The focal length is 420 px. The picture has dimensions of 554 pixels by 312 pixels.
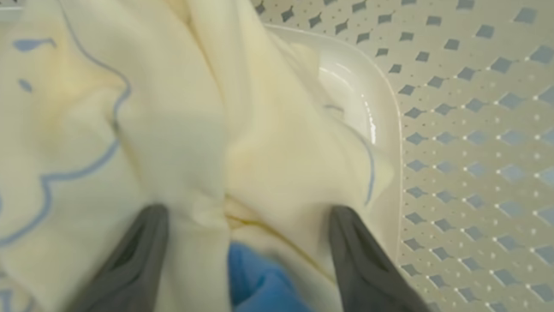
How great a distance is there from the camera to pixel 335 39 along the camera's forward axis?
6.66 inches

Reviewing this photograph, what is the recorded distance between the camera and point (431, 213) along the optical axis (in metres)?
0.153

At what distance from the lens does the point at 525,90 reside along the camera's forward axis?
121 millimetres

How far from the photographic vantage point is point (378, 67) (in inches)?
6.45

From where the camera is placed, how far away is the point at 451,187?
14.6 centimetres

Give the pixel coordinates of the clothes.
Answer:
(114, 81)

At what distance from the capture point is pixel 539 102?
119 millimetres
